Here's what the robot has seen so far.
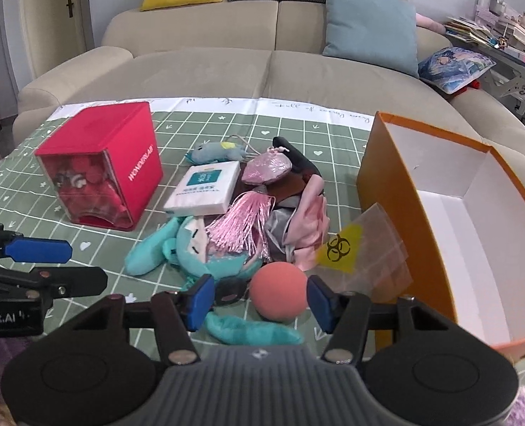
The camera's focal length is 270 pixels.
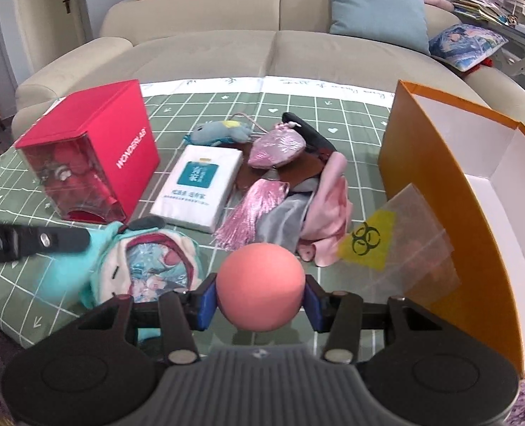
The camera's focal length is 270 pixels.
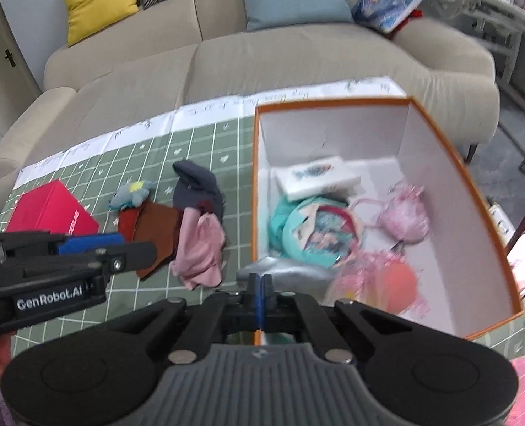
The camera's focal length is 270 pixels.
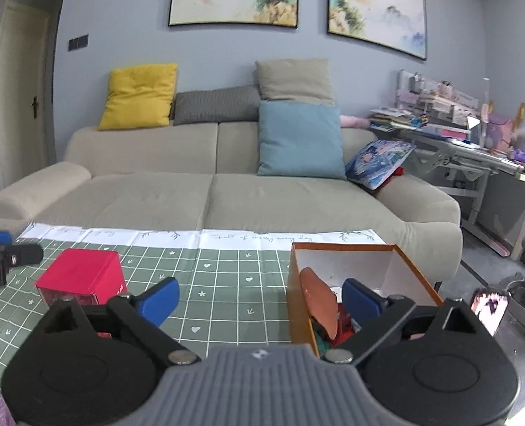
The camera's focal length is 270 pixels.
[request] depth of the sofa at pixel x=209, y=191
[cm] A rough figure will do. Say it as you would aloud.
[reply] one hundred six centimetres
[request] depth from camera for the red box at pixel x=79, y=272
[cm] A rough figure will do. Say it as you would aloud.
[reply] thirty-two centimetres
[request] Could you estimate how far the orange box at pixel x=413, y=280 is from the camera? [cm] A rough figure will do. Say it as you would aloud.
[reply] thirty-nine centimetres
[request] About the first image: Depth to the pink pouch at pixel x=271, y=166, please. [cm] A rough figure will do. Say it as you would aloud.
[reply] thirty-two centimetres
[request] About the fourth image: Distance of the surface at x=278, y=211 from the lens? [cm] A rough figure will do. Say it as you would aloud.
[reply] eighty-eight centimetres
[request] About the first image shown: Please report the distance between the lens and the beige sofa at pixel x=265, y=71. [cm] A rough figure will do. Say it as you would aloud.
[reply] eighty centimetres
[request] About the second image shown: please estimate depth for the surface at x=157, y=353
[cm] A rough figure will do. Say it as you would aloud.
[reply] seventeen centimetres
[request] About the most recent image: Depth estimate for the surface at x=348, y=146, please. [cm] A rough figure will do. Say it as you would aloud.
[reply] one hundred forty-one centimetres
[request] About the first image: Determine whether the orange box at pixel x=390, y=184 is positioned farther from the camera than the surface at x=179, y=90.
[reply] no
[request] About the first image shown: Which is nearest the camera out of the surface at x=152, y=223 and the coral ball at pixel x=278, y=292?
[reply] the coral ball at pixel x=278, y=292
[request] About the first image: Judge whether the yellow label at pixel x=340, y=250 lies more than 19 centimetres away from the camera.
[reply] yes
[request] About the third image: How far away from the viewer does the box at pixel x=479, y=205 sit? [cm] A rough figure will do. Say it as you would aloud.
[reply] eighteen centimetres
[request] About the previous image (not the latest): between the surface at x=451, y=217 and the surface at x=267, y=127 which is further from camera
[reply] the surface at x=267, y=127
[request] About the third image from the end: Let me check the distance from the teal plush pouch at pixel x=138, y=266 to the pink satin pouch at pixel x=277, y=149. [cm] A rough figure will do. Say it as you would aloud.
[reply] seventeen centimetres
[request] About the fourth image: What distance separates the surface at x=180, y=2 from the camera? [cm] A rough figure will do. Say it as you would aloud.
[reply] one hundred twenty centimetres
